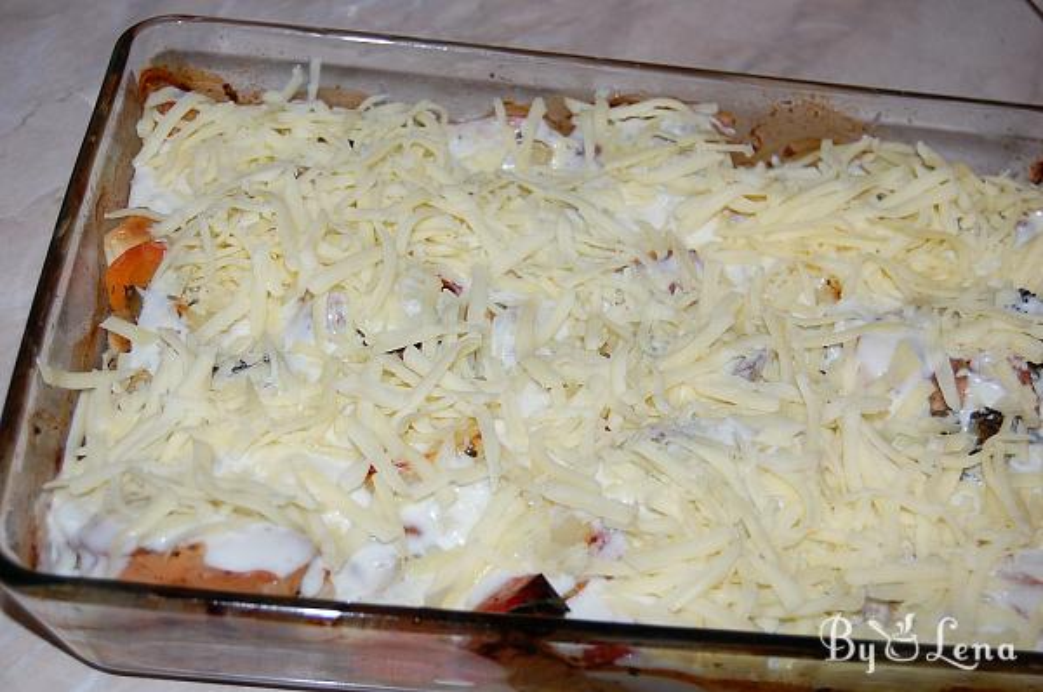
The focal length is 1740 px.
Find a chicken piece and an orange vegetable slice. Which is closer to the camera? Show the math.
Chicken piece: pixel (205, 574), depth ≈ 47.1 cm
Orange vegetable slice: pixel (132, 273), depth ≈ 53.9 cm
Compare the depths: 47.1 < 53.9
Closer to the camera: chicken piece
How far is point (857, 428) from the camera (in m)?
0.504
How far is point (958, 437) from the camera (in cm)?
51.6
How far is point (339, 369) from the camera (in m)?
0.509
